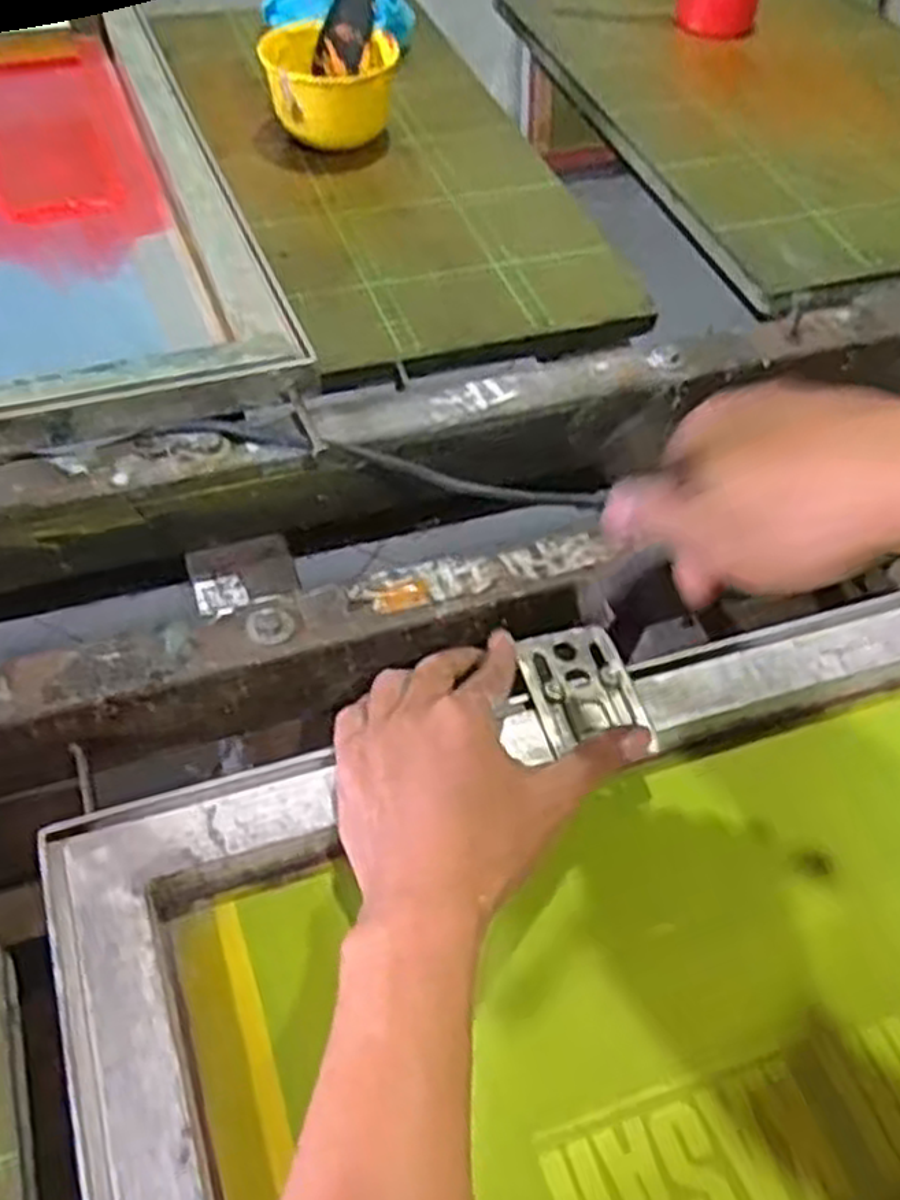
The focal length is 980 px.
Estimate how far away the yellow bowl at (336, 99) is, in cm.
82.1
